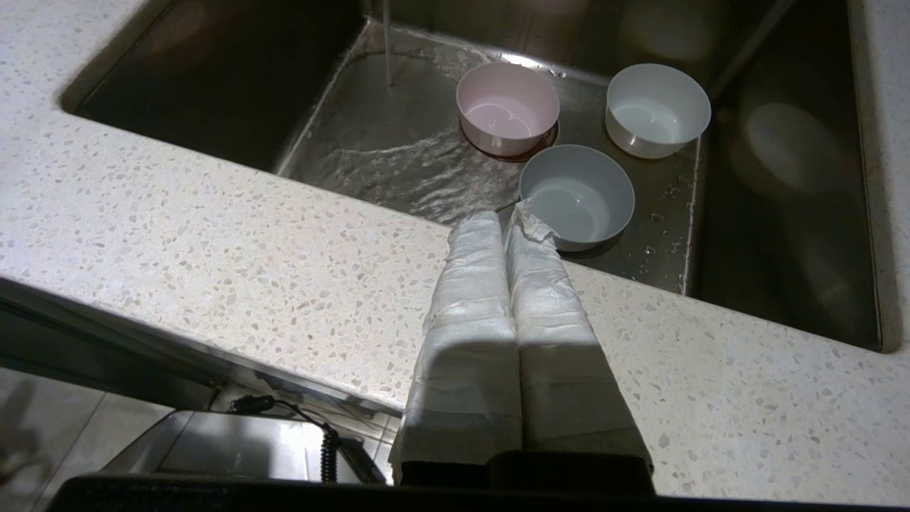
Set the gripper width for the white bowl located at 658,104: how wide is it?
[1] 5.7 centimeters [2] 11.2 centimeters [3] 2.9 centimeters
2
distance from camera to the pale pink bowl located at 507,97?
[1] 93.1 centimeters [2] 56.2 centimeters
2
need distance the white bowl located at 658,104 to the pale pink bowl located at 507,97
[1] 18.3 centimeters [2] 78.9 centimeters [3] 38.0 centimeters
1
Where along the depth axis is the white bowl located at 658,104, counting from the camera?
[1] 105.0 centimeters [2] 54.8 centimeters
2
